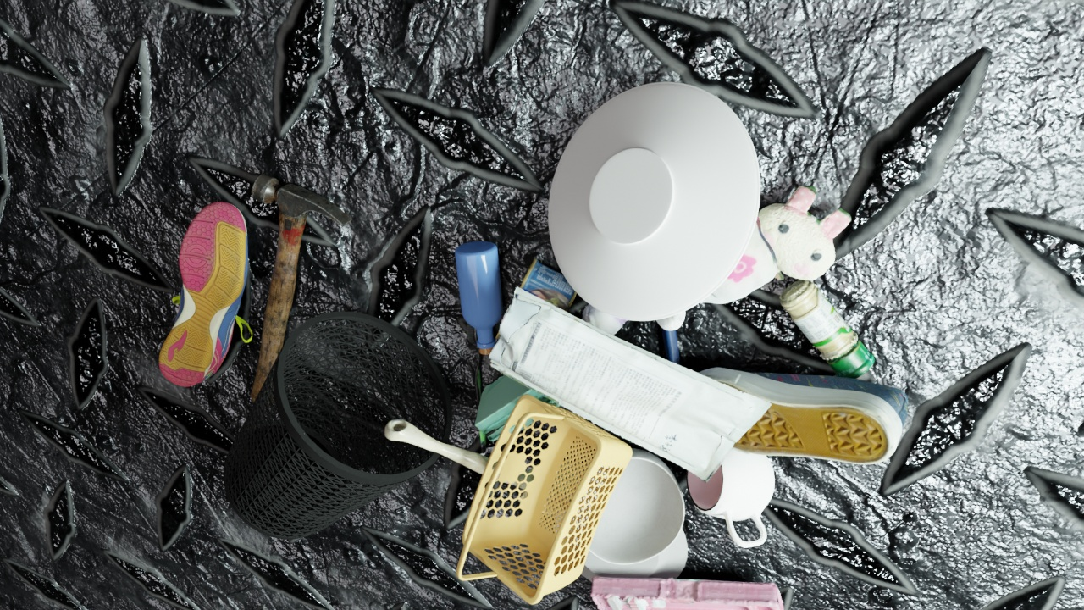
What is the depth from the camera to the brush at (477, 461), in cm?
90.6
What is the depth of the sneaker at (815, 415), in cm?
79.6
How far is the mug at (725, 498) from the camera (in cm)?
84.8
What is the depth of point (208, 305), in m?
0.96
